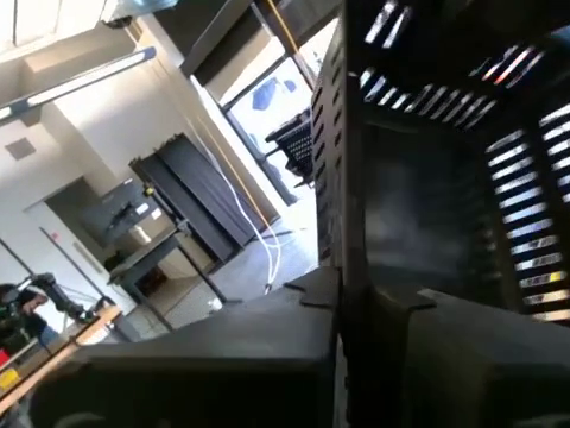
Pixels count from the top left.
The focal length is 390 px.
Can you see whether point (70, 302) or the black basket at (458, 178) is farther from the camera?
point (70, 302)
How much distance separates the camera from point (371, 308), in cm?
7.9 centimetres
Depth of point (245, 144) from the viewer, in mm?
4399 millimetres
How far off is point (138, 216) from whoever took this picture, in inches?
118.2 inches
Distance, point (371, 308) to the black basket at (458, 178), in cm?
18.8 centimetres
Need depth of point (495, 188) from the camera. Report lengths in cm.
23.6 centimetres
